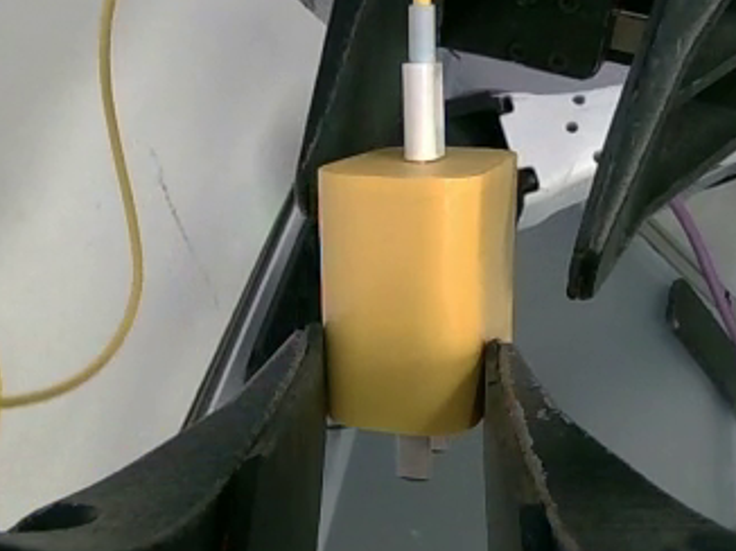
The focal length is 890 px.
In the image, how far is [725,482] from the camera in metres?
0.795

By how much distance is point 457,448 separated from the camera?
0.580 m

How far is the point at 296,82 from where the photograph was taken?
632 mm

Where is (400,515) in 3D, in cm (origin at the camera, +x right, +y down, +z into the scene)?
(2.0, 14.2, 52.6)

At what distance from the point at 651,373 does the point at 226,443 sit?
0.744 metres

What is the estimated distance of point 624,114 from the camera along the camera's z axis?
0.472 feet

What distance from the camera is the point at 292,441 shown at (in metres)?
0.100

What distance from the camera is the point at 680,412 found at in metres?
0.792

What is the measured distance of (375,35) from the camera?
0.522 feet

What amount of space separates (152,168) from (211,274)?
0.069 metres

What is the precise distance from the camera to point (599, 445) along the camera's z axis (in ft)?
0.315

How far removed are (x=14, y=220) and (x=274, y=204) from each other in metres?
0.167

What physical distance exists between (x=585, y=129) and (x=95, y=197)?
0.263 meters

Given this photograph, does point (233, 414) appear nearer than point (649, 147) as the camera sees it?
Yes

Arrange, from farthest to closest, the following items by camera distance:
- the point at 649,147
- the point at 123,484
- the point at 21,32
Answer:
the point at 21,32, the point at 649,147, the point at 123,484

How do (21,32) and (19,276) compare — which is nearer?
(19,276)

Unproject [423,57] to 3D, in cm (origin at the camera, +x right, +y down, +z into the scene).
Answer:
(0.9, -3.6, 14.6)

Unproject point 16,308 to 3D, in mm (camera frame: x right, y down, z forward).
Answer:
(-163, 15, 427)

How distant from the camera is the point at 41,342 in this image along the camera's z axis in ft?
1.402

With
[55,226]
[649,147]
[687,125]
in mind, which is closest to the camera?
[649,147]

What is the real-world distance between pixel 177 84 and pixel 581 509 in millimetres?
514

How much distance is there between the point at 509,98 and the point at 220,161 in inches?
7.32

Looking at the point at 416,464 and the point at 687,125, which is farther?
the point at 687,125
